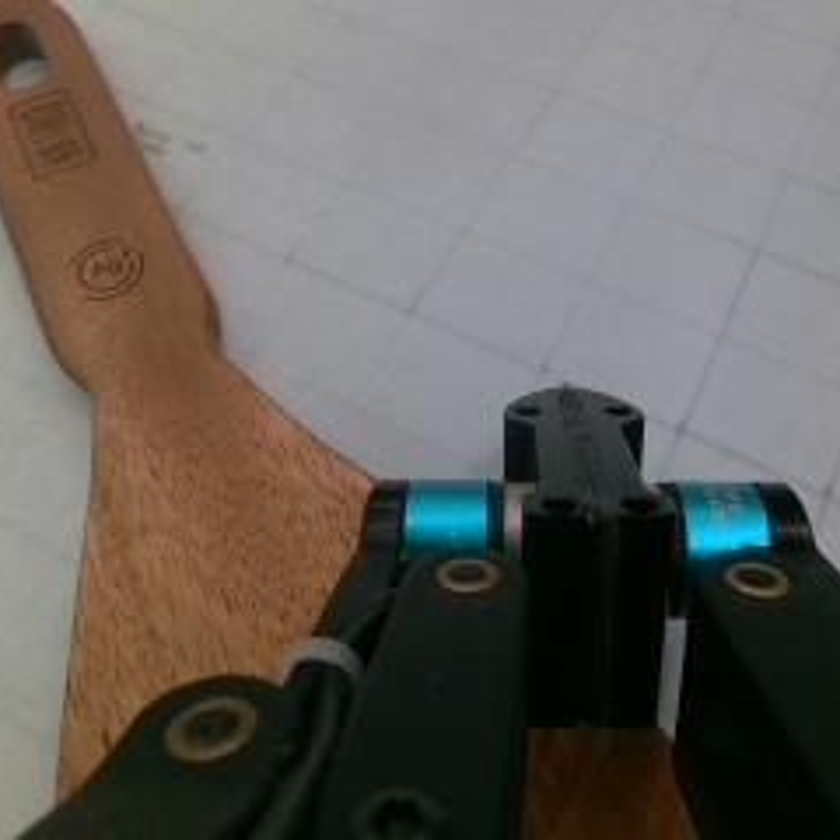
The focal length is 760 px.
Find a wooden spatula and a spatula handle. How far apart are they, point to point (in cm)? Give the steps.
Wooden spatula: at (222, 509), depth ~ 9.5 cm
Spatula handle: at (120, 292), depth ~ 12.2 cm
Difference in the image plane ~ 4.1 cm
Depth difference = 12.2 - 9.5 = 2.7 cm
Distance = sqrt(difference in the image plane**2 + depth difference**2) = sqrt(4.1**2 + 2.7**2) = 4.9 cm
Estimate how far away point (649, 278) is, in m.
0.132
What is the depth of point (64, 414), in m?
0.119
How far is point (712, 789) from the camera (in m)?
0.067
